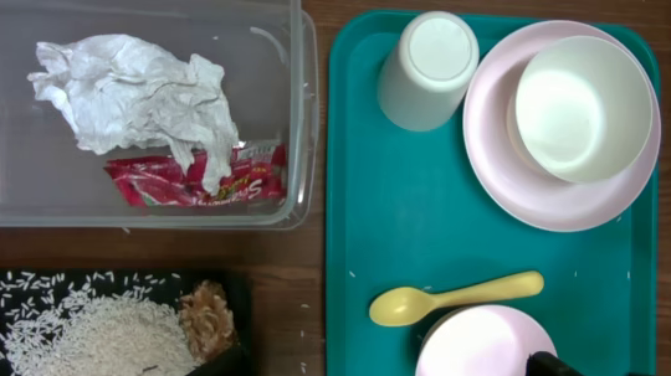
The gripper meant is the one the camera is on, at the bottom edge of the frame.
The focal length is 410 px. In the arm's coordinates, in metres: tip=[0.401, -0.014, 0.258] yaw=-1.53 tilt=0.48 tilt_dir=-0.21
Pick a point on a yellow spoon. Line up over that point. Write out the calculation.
Yellow spoon: at (403, 304)
Spot straight below the gripper: (352, 265)
Gap right in the image ≈ 0.044 m
Gap up in the image ≈ -0.034 m
Image right, in the arm's axes = (cos(yaw), sin(yaw)) = (cos(-1.53), sin(-1.53)) = (0.041, -0.999)
Image up, in the arm's axes = (-sin(yaw), cos(yaw)) = (0.999, 0.041)
Move = gap right × image right + gap up × image up = 0.044 × (0.041, -0.999) + (-0.034) × (0.999, 0.041) = (-0.032, -0.045) m
New position = tip + move = (0.401, -0.014) + (-0.032, -0.045) = (0.369, -0.059) m
Length of the move = √((-0.032)² + (-0.045)²) = 0.055 m
Lined up to begin with (within 0.02 m)? 0.055 ≥ 0.02, so no
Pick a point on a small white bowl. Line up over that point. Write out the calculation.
Small white bowl: at (579, 122)
Spot straight below the gripper: (352, 265)
Gap right in the image ≈ 0.210 m
Gap up in the image ≈ 0.134 m
Image right, in the arm's axes = (cos(yaw), sin(yaw)) = (cos(-1.53), sin(-1.53)) = (0.041, -0.999)
Image up, in the arm's axes = (-sin(yaw), cos(yaw)) = (0.999, 0.041)
Move = gap right × image right + gap up × image up = 0.210 × (0.041, -0.999) + 0.134 × (0.999, 0.041) = (0.142, -0.204) m
New position = tip + move = (0.401, -0.014) + (0.142, -0.204) = (0.543, -0.218) m
Length of the move = √(0.142² + (-0.204)²) = 0.249 m
Lined up to begin with (within 0.02 m)? 0.249 ≥ 0.02, so no
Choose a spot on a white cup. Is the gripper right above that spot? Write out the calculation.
White cup: at (430, 66)
Spot straight below the gripper: (352, 265)
Gap right in the image ≈ 0.048 m
Gap up in the image ≈ 0.143 m
Image right, in the arm's axes = (cos(yaw), sin(yaw)) = (cos(-1.53), sin(-1.53)) = (0.041, -0.999)
Image up, in the arm's axes = (-sin(yaw), cos(yaw)) = (0.999, 0.041)
Move = gap right × image right + gap up × image up = 0.048 × (0.041, -0.999) + 0.143 × (0.999, 0.041) = (0.145, -0.042) m
New position = tip + move = (0.401, -0.014) + (0.145, -0.042) = (0.546, -0.056) m
Length of the move = √(0.145² + (-0.042)²) = 0.151 m
Lined up (within 0.02 m)? 0.151 ≥ 0.02, so no
